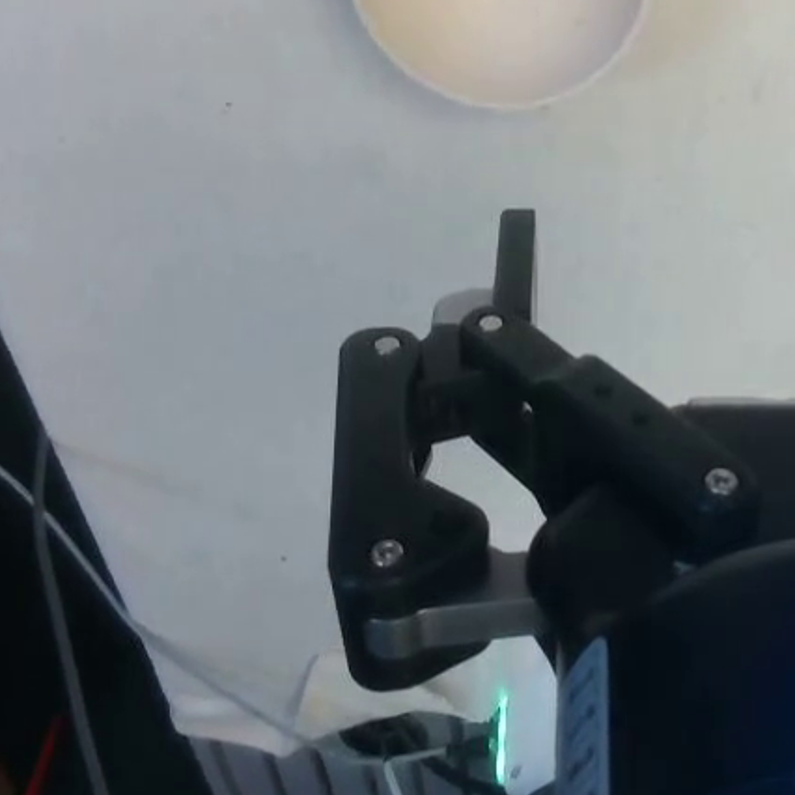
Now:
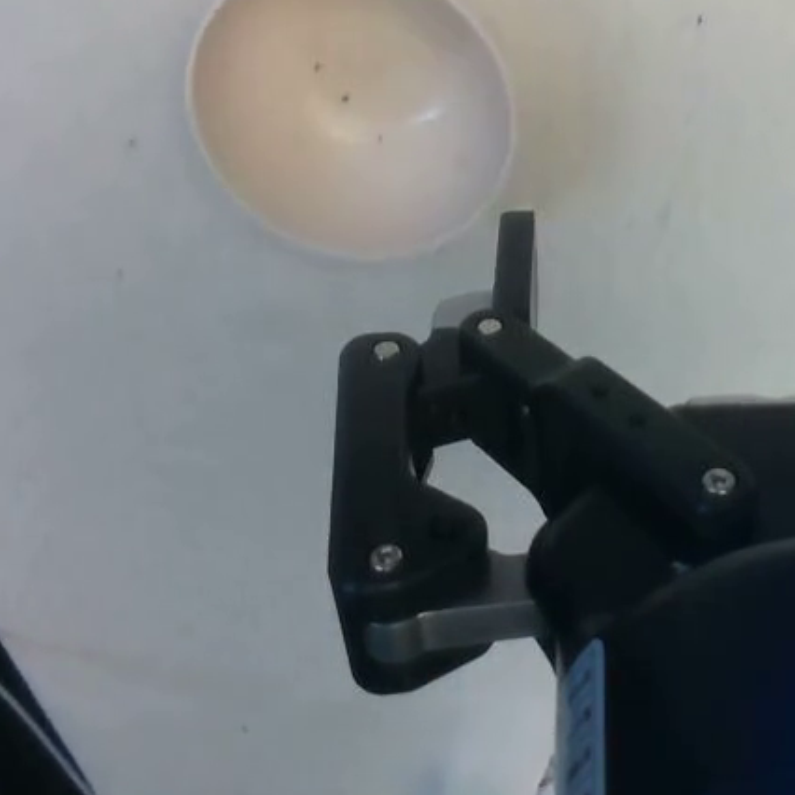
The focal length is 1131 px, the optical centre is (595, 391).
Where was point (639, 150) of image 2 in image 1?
[746, 26]
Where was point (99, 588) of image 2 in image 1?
[164, 416]
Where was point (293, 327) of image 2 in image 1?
[389, 174]
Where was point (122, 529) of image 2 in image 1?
[194, 359]
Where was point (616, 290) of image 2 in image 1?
[702, 163]
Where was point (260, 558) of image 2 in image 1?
[323, 399]
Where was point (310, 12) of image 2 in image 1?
out of view
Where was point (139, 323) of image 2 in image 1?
[240, 157]
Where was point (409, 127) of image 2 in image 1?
out of view
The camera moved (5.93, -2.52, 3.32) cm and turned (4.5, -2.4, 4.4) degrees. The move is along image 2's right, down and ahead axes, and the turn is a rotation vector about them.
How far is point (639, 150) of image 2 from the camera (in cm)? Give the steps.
In image 1: (746, 26)
Lens distortion: small
Without the rotation = (746, 26) rotated by (-4.5, 2.4, -4.4) degrees = (766, 108)
Parallax in x = 766 - 639 = 127 px
Pixels from centre = 766 - 595 = 171 px
Depth = (focal length * move right - pixels from centre * move ahead) / parallax = (1131 * 5.93 - 171 * 3.32) / 127 = (6706.83 - 567.72) / 127 = 6139.11 / 127 = 48.3 cm
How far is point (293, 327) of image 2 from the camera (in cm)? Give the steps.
In image 1: (389, 174)
Lens distortion: small
Without the rotation = (389, 174) rotated by (-4.5, 2.4, -4.4) degrees = (427, 280)
Parallax in x = 427 - 293 = 134 px
Pixels from centre = 427 - 595 = -168 px
Depth = (focal length * move right - pixels from centre * move ahead) / parallax = (1131 * 5.93 - (-168) * 3.32) / 134 = (6706.83 - (-557.76)) / 134 = 7264.59 / 134 = 54.2 cm
